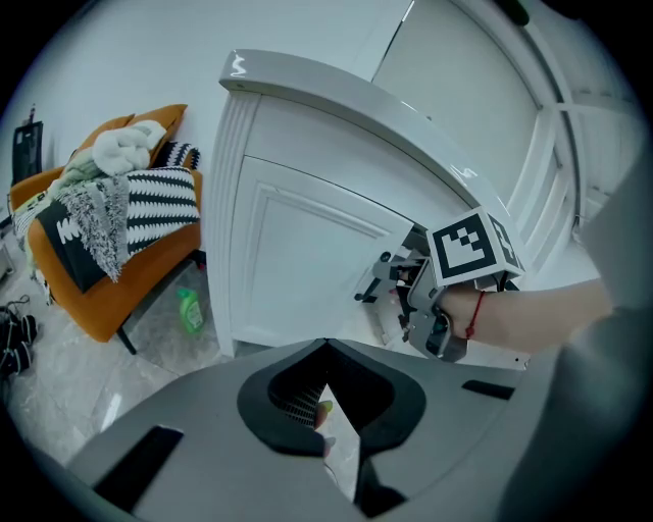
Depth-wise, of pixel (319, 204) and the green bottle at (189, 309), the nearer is pixel (319, 204).
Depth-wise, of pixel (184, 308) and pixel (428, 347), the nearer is pixel (428, 347).
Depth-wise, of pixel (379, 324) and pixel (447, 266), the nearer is pixel (447, 266).
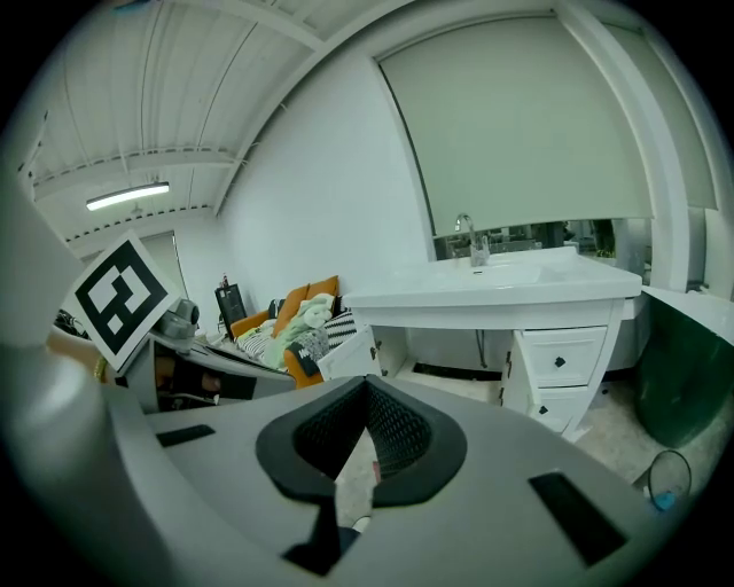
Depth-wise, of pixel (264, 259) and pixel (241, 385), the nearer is pixel (241, 385).
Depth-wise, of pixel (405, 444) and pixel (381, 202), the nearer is pixel (405, 444).
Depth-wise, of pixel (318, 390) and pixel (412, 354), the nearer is pixel (318, 390).
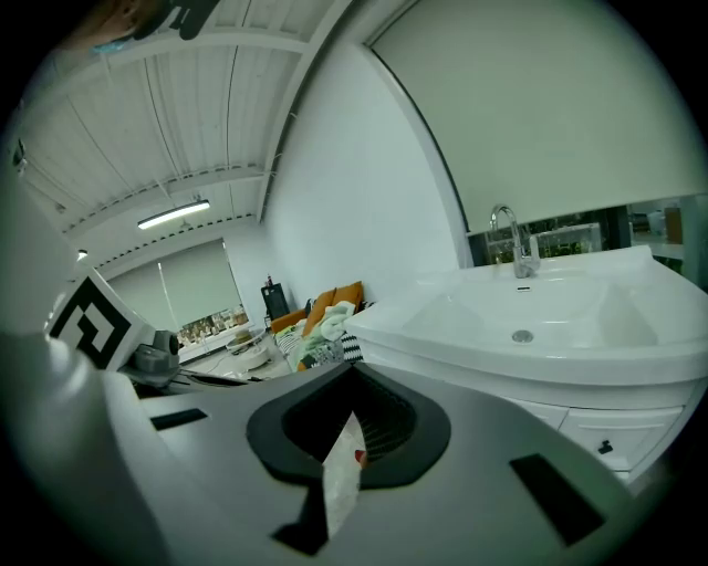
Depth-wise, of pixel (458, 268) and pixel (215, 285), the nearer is pixel (458, 268).
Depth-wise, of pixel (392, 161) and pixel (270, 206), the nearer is pixel (392, 161).
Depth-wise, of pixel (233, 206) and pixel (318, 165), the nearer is pixel (318, 165).
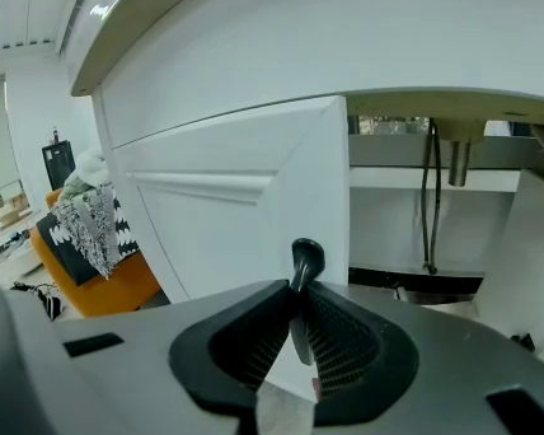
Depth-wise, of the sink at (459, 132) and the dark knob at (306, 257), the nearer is the dark knob.
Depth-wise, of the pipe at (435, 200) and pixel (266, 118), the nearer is pixel (266, 118).
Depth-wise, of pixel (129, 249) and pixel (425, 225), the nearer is pixel (425, 225).
